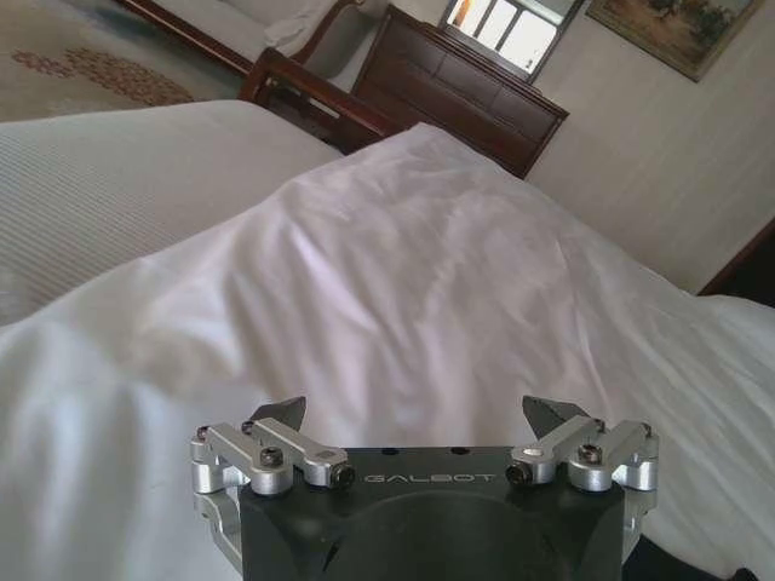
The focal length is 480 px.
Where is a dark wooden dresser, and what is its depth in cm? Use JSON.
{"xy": [420, 75], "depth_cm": 270.2}
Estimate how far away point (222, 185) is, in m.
0.86
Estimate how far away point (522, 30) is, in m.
2.90
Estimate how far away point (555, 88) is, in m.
3.02
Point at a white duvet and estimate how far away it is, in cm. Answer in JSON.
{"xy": [409, 289], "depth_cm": 46.3}
